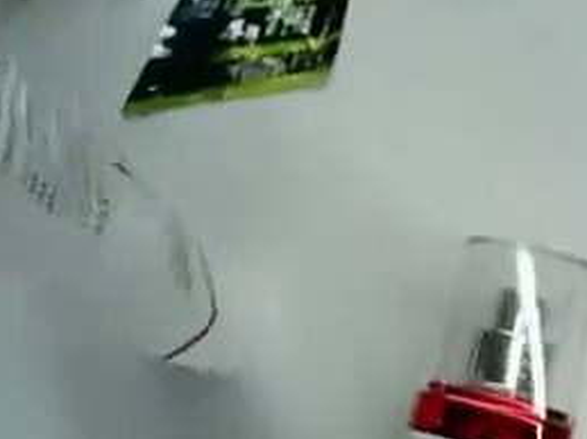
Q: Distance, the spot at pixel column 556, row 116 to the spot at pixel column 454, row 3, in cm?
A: 8.4 cm
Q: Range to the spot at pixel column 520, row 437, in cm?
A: 8.0 cm
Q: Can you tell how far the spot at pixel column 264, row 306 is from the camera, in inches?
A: 6.4 in
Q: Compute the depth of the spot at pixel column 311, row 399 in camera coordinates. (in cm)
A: 14.1 cm
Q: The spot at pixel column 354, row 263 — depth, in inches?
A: 6.1 in
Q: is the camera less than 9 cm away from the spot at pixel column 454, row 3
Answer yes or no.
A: no
